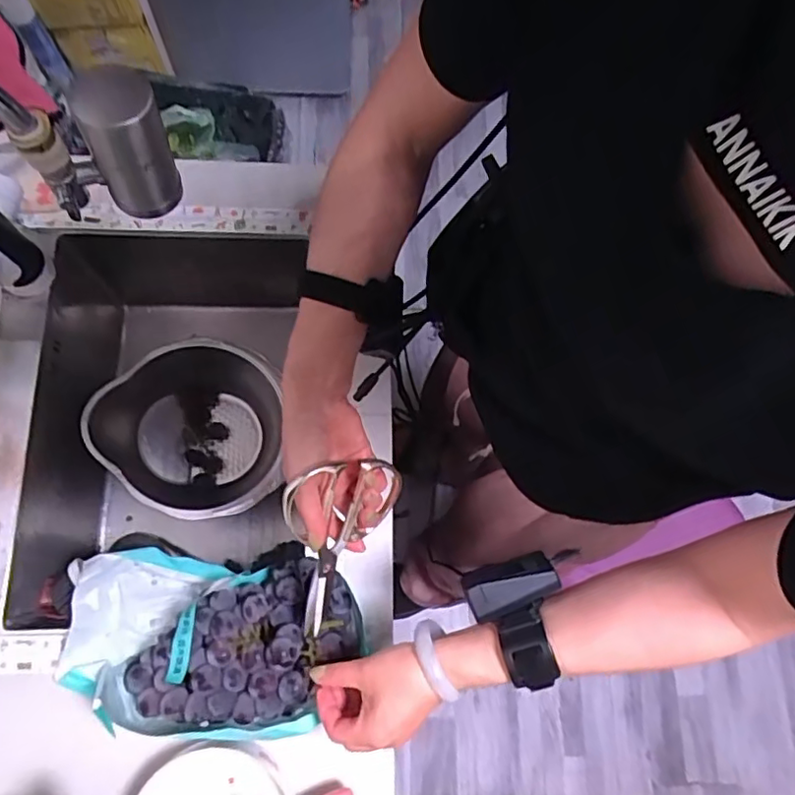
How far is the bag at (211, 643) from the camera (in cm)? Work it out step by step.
Edges: (68, 635), (361, 653)
Actual span ≈ 27.8 cm
Apparent span = sqrt((361 - 68)^2 + (653 - 635)^2) = 294 px
Focal length ≈ 590 px
Distance = focal length * actual span / apparent span = 590 * 27.8 / 294 = 55.8 cm
